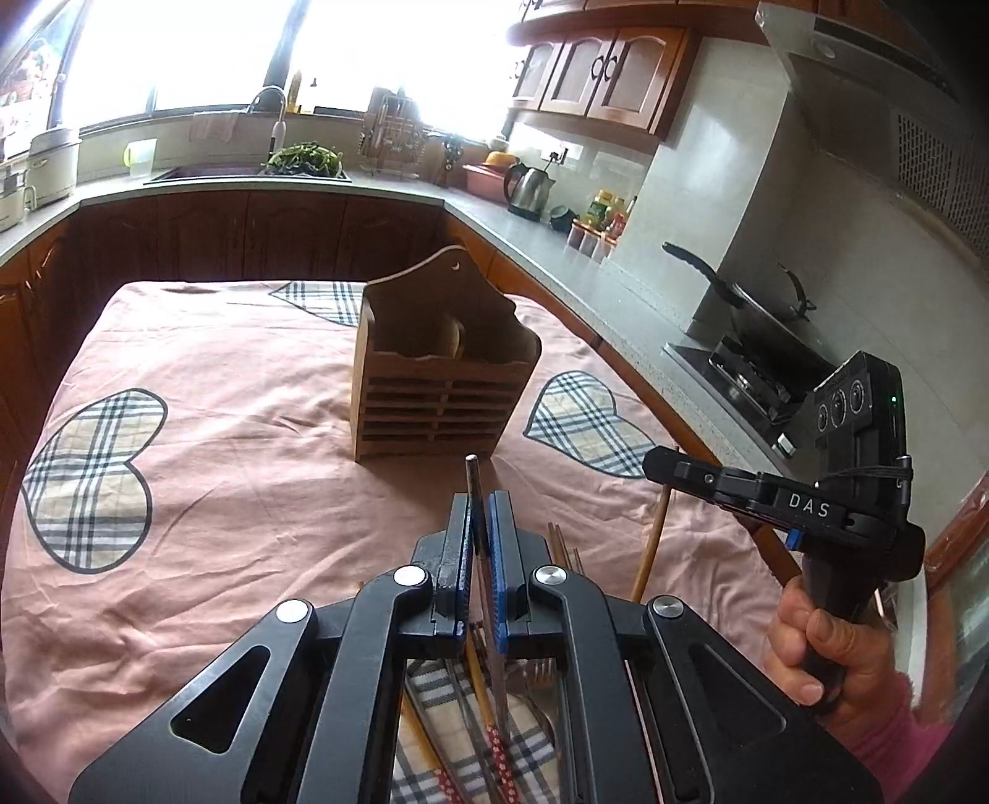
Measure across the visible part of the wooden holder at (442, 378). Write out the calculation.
True size ≈ 18.8 cm
Edge pixels: (439, 250), (448, 455)
Apparent size = √((448 − 439)² + (455 − 250)²) = 205 px
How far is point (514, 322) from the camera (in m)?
0.348
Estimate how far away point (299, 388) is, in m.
0.374
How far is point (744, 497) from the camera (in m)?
0.139
